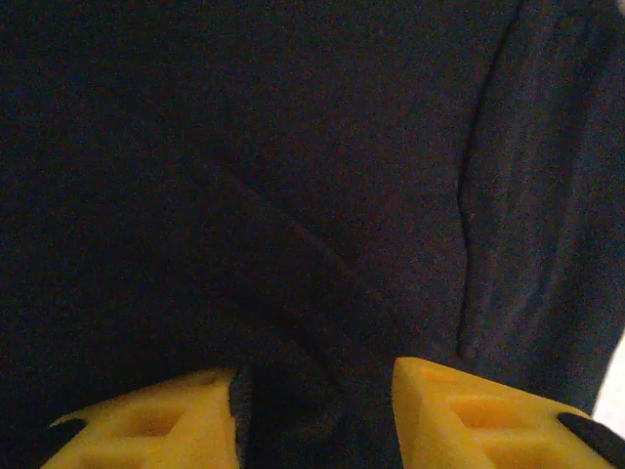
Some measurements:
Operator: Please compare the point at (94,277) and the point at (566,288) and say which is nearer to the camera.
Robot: The point at (94,277)
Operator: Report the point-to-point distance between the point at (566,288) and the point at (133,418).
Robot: 19.3cm
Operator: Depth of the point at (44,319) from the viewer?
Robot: 7.0cm
